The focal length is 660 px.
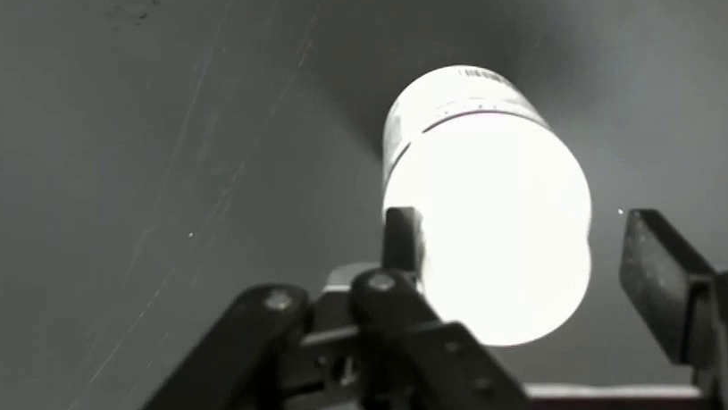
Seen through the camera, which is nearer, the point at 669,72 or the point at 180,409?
the point at 180,409

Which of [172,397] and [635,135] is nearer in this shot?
[172,397]

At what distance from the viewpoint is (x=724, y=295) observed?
0.115m

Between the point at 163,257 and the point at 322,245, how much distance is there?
0.064 meters

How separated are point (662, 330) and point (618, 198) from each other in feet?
0.366

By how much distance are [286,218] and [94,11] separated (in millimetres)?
100

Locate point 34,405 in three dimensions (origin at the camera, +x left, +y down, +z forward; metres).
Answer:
(0.144, 0.088, 0.304)

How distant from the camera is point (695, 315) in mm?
127

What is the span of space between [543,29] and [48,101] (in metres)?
0.180

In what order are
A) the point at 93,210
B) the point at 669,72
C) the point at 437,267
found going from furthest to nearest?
the point at 93,210 > the point at 669,72 > the point at 437,267

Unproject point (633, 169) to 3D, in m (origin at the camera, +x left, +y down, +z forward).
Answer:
(-0.101, -0.013, 0.238)

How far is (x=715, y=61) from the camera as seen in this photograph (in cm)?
22.1

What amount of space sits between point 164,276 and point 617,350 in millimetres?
188

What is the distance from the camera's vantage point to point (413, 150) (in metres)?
0.159

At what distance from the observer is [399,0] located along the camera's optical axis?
221 mm

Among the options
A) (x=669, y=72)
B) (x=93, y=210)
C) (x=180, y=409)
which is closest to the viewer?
(x=180, y=409)

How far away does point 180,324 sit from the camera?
281 mm

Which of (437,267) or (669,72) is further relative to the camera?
(669,72)

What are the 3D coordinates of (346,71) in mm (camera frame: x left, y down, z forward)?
(6, -47, 232)

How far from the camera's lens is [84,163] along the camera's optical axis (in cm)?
25.4

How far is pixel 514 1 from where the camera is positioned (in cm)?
21.8

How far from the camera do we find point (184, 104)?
242 mm

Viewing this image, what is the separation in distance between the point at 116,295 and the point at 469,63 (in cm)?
17.0
